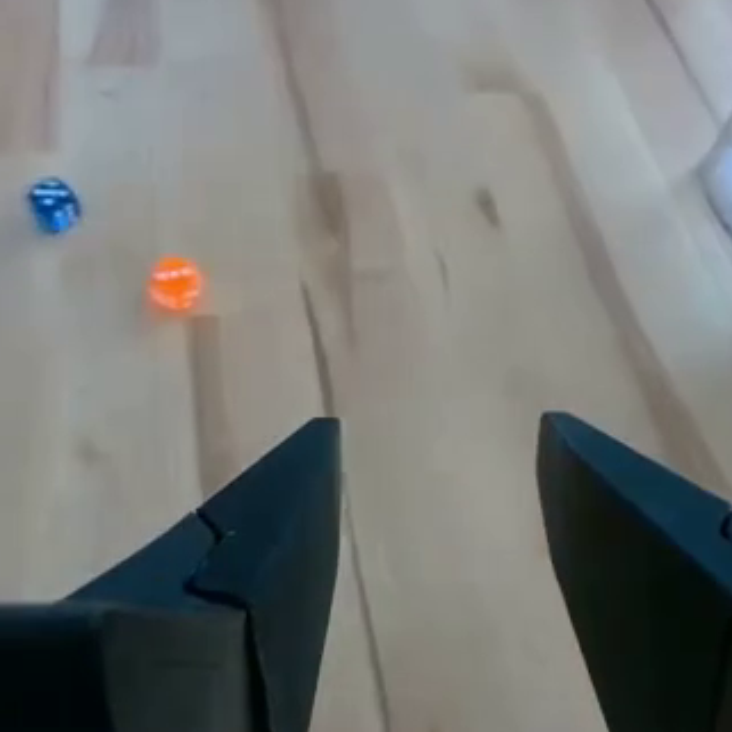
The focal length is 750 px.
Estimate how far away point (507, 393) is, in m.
0.273
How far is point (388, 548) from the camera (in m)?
0.237
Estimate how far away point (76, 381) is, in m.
0.247
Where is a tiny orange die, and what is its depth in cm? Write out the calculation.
Position in the image: (174, 283)
Endpoints: (163, 309), (188, 258)
Size in the image = sqrt((188 - 163)^2 + (309 - 258)^2) = 57 px
Actual size ≈ 2.0 cm
Distance = focal length * actual size / size in the image = 750 * 2.0 / 57 = 26.3 cm
